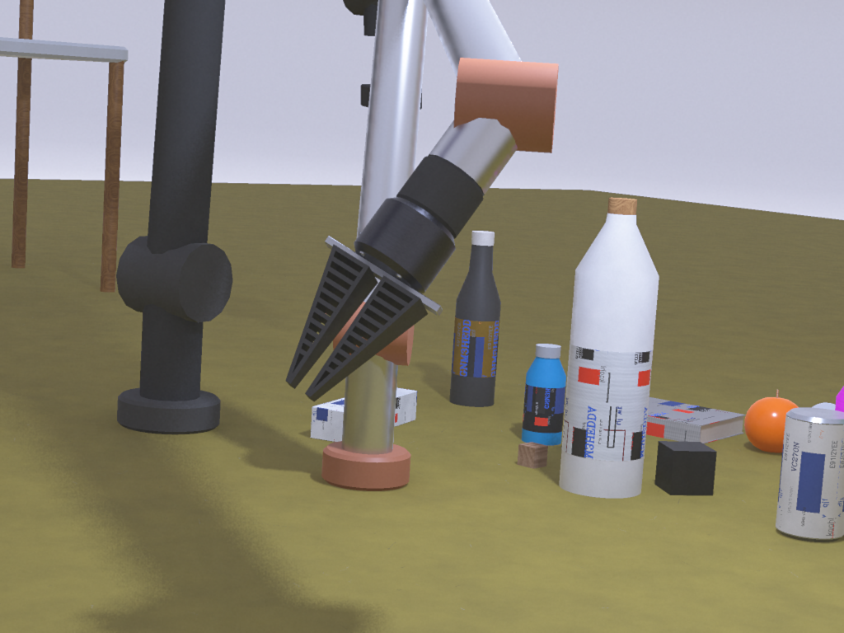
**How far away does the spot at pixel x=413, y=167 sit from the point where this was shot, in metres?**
Relative to the camera, the spot at pixel x=413, y=167 sits at a depth of 1.74 m.

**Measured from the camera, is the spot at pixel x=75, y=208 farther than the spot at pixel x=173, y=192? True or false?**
True

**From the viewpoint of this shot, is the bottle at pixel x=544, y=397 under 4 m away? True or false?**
True

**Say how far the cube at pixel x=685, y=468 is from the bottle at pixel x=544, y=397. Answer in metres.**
In the real scene, the cube at pixel x=685, y=468 and the bottle at pixel x=544, y=397 are separated by 0.26 m, point to point.

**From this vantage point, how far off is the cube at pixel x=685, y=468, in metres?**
In camera coordinates, the cube at pixel x=685, y=468 has a depth of 1.77 m.

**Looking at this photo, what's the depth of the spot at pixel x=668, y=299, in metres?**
In camera coordinates, the spot at pixel x=668, y=299 has a depth of 3.62 m.

